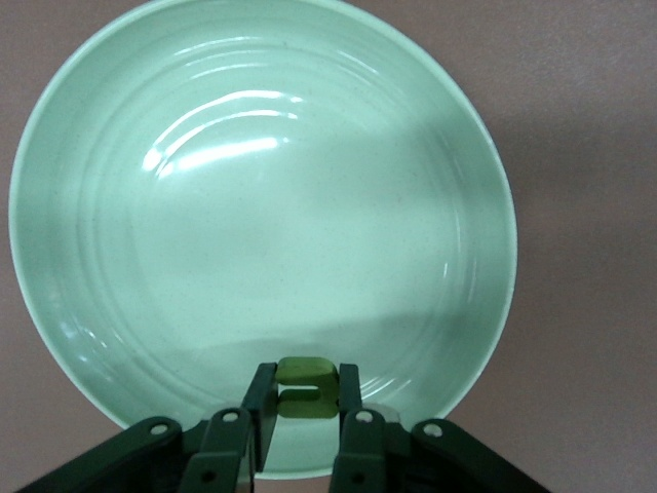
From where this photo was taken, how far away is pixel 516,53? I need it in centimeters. 15.5
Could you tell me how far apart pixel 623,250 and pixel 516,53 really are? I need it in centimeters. 9.7
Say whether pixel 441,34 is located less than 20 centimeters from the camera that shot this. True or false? True.
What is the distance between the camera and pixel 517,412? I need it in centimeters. 19.8
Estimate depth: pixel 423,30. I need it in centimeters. 15.4
